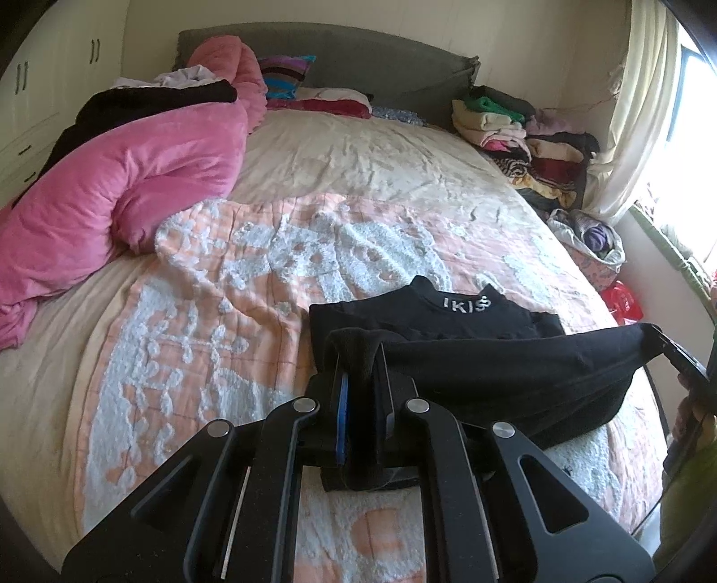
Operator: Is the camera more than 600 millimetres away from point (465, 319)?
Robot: No.
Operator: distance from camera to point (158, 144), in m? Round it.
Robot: 0.34 metres.
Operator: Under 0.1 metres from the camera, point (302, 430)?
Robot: Yes.
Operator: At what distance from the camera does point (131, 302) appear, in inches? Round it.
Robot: 11 inches.
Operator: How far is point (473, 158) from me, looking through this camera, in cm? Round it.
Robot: 113 centimetres.
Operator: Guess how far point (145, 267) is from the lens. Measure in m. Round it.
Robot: 0.33 metres.
